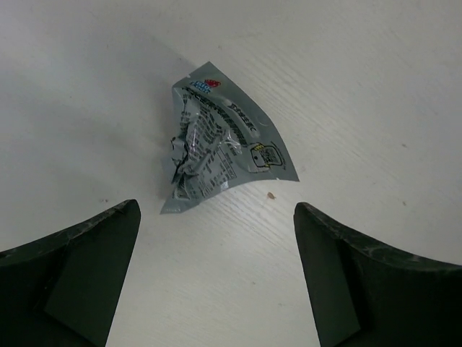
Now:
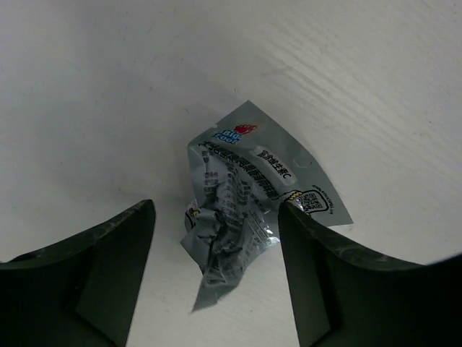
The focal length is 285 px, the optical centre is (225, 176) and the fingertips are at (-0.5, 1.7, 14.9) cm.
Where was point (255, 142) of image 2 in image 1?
[224, 96]
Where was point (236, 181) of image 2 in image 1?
[207, 123]
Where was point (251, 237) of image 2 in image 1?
[221, 172]
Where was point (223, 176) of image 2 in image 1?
[193, 117]
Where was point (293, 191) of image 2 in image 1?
[257, 143]
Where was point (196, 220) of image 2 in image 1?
[175, 146]
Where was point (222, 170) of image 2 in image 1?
[195, 112]
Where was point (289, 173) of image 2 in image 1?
[254, 128]
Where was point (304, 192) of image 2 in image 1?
[265, 146]
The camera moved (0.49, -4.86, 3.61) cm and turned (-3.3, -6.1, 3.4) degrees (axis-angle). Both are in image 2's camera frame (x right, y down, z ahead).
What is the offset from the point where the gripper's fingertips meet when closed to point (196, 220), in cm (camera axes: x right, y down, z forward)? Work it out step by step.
Match in image 1: (175, 146)
Lens distortion: small
Without the rotation = (175, 146) rotated by (3.3, 6.1, -3.4) degrees = (203, 132)
Shift in y = 132 − 220 = -88 px
Pixels from centre = 132 − 176 = -44 px
Depth = (focal length × move down − pixels from centre × move ahead) / shift = (285 × (-4.86) − (-44) × 3.61) / (-88) = (-1385.1 − (-158.84)) / (-88) = -1226.26 / (-88) = 13.9 cm
Right of the camera = (x − centre x) × depth / focal length = (196 − 225) × 13.9 / 285 = -1.4 cm
Down from the camera = (y − centre y) × depth / focal length = (220 − 176) × 13.9 / 285 = 2.1 cm
From the fingertips = (right, down, depth) − fingertips = (-1.4, 2.1, 13.9) − (-0.5, 1.7, 14.9) = (-0.9, 0.4, -1.0) cm
Would closing now pinch that exact spot? yes
